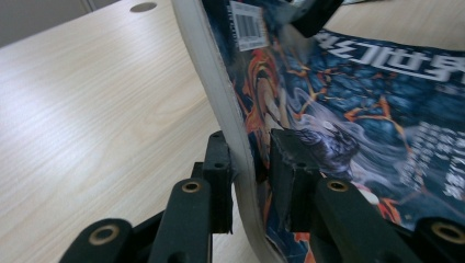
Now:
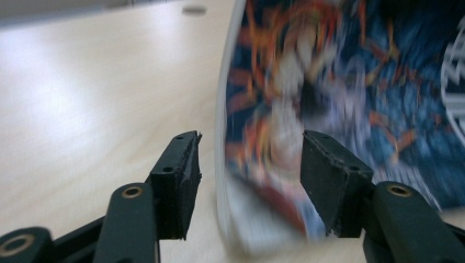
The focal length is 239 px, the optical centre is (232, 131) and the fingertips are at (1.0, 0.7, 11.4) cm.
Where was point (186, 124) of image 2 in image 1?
[140, 134]
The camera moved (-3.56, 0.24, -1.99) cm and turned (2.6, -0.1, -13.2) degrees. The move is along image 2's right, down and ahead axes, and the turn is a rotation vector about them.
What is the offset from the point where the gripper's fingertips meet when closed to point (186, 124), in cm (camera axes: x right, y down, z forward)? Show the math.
Match in image 1: (140, 134)
Lens distortion: small
With the camera's turn undone = (140, 134) rotated by (-2.6, 0.1, 13.2) degrees = (141, 124)
Disparity in x = 141 − 186 = -45 px
Pixels from centre = 141 − 232 = -91 px
Depth = (focal length × move right − pixels from centre × move ahead) / disparity = (239 × (-3.56) − (-91) × (-1.99)) / (-45) = (-850.84 − 181.09) / (-45) = -1031.93 / (-45) = 22.9 cm
Right of the camera = (x − centre x) × depth / focal length = (186 − 232) × 22.9 / 239 = -4.4 cm
Down from the camera = (y − centre y) × depth / focal length = (124 − 131) × 22.9 / 239 = -0.7 cm
Offset = (right, down, depth) − fingertips = (-4.4, -0.7, 22.9) − (1.0, 0.7, 11.4) = (-5.4, -1.4, 11.5) cm
Between the fingers? no
